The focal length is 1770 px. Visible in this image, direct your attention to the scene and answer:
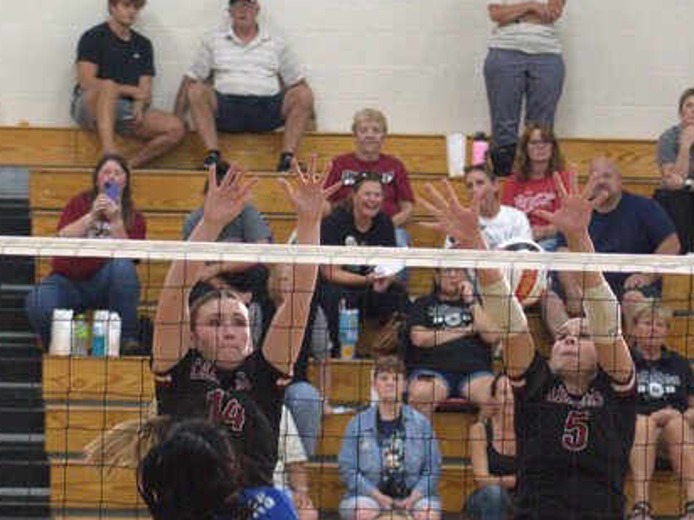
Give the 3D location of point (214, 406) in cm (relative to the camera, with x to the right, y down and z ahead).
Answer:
(-47, 52, 620)

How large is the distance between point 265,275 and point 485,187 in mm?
1621

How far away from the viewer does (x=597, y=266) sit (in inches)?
258

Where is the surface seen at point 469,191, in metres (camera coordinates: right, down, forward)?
(0.87, -0.49, 12.67)

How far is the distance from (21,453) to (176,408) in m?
5.62

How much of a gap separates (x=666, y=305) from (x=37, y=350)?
443 cm

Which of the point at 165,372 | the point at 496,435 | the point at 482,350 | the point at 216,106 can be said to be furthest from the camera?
the point at 216,106

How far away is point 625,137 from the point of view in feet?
49.4

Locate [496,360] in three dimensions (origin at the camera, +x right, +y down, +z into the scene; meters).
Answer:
(0.99, 0.67, 11.70)

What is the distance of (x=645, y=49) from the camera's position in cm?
1515

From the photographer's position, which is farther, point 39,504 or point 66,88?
point 66,88

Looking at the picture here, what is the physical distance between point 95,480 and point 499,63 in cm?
526

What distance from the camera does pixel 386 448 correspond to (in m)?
10.5

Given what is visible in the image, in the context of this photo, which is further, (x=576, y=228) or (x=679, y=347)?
(x=679, y=347)

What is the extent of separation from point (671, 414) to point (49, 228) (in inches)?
192

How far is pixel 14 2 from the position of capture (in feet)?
48.2

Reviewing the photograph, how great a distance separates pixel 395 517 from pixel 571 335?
1118 mm

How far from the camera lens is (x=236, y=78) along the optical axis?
46.7ft

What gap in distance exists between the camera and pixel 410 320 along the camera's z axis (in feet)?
38.5

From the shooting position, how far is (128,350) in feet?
38.5

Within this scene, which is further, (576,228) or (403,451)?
(403,451)

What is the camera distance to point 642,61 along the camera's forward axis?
49.7ft

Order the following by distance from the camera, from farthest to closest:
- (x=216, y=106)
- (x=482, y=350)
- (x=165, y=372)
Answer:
(x=216, y=106) → (x=482, y=350) → (x=165, y=372)
